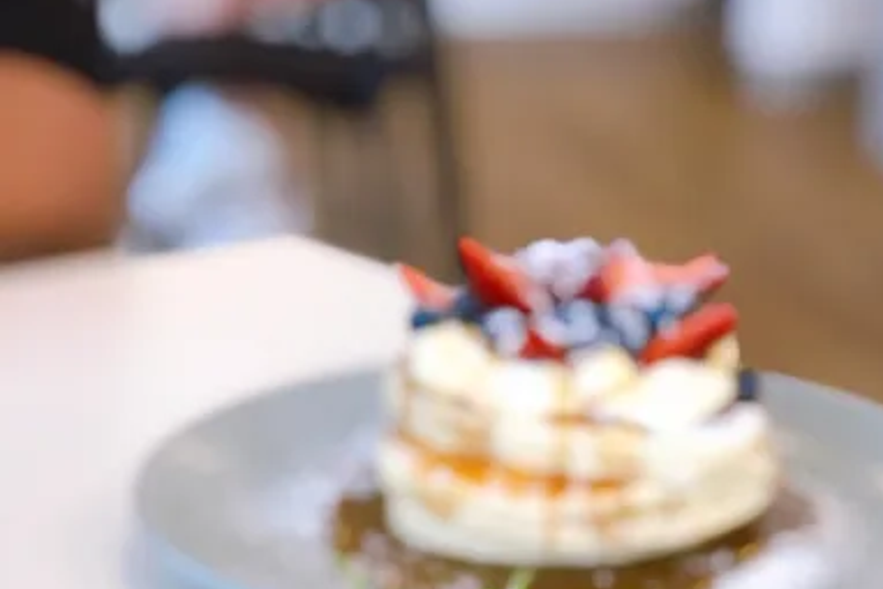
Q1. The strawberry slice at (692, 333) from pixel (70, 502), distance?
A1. 20 centimeters

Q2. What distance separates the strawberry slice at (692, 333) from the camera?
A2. 87 centimeters

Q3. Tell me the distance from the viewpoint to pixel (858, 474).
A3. 89 centimeters

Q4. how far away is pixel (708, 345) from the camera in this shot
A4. 88 centimeters

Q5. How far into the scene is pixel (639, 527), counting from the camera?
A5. 84 centimeters

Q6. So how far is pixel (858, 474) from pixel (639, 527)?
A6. 9 centimeters

